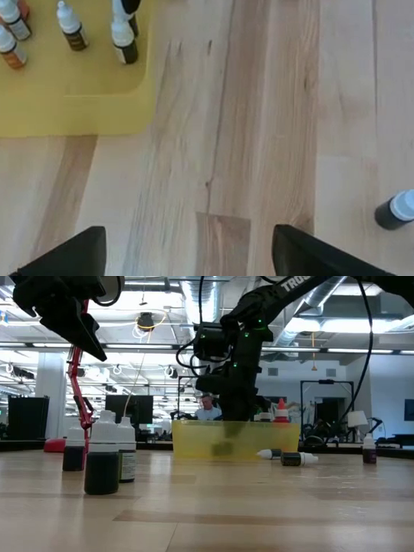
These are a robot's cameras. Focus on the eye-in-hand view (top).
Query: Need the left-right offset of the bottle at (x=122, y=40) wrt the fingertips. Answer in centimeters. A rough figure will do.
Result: left 4
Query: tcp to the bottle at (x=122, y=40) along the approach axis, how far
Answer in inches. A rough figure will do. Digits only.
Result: 9
